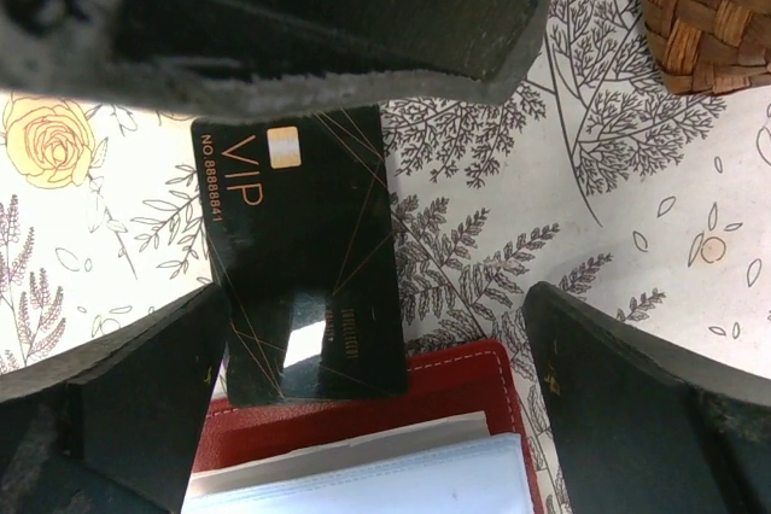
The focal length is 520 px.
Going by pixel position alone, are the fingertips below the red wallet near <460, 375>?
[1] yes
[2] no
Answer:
[2]
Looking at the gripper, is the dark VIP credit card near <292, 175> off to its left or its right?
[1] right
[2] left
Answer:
[2]
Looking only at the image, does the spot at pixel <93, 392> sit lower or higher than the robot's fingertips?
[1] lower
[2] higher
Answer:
[1]
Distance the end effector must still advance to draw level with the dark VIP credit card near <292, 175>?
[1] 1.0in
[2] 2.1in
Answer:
[1]
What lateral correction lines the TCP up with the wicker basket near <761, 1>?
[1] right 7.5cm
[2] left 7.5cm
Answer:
[1]
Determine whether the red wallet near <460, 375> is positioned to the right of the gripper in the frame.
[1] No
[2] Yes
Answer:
[2]
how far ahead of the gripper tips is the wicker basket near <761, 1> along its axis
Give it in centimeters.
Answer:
1.6cm.
